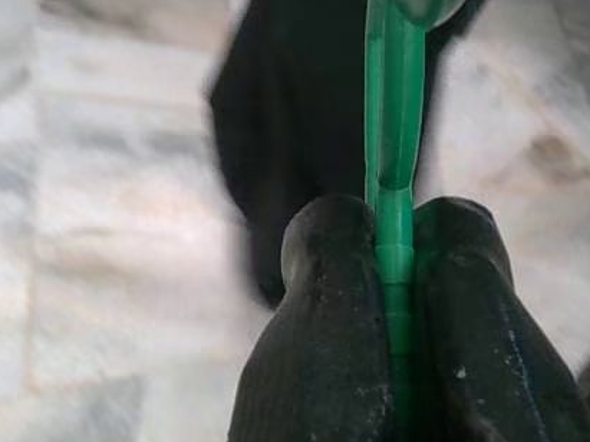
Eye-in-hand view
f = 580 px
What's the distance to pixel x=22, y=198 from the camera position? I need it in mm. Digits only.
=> 807
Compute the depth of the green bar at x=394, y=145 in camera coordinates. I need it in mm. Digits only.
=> 81
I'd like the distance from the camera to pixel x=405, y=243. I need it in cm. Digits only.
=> 8.2
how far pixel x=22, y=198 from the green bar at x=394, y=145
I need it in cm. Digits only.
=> 82.2
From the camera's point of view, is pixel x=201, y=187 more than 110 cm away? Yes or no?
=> no
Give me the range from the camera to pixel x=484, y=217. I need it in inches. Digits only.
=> 3.4
